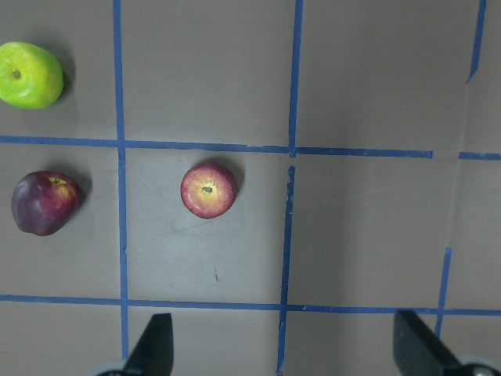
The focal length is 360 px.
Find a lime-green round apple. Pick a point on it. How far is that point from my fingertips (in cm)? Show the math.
Where the fingertips would meet: at (280, 319), depth ≈ 16.0 cm
Lime-green round apple: at (30, 70), depth ≈ 43.4 cm
Forward = object depth − fingertip depth = 43.4 − 16.0 = 27.4 cm
Right of the fingertips ≈ -27.9 cm
Down from the fingertips ≈ -20.1 cm
Total distance = √(forward² + right² + down²) = √(27.4² + (-27.9)² + (-20.1)²) = 44.0 cm
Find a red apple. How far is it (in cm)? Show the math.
Location: (45, 196)
Edges: (46, 171), (46, 235)
Size in pixels = 235 − 171 = 64 px
Actual size ≈ 8.4 cm
Depth = focal length × actual size ÷ size in pixels = 360 × 8.4 ÷ 64 = 47.2 cm
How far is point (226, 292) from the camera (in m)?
0.546
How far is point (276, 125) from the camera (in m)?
0.504
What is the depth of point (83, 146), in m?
0.509
